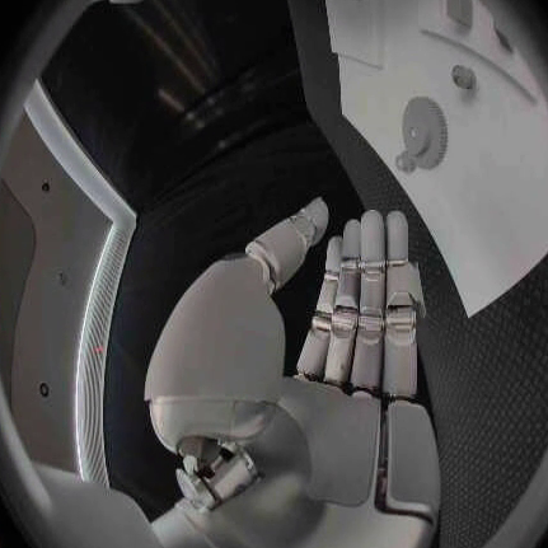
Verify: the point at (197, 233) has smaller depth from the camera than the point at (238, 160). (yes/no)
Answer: Yes.
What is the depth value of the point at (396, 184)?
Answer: Approx. 206 millimeters.
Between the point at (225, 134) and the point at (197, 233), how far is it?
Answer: Approx. 676 millimeters.
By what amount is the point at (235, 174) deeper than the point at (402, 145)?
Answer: Approx. 952 millimeters.
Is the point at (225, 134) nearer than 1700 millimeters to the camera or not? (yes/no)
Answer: Yes.
